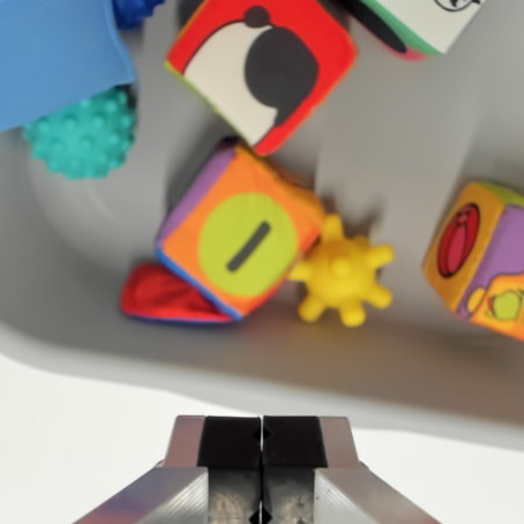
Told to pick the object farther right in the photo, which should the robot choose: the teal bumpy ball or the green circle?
the green circle
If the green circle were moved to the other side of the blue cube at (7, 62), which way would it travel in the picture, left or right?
left
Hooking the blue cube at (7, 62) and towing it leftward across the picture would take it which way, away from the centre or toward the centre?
away from the centre
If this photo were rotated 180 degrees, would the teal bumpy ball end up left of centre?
no
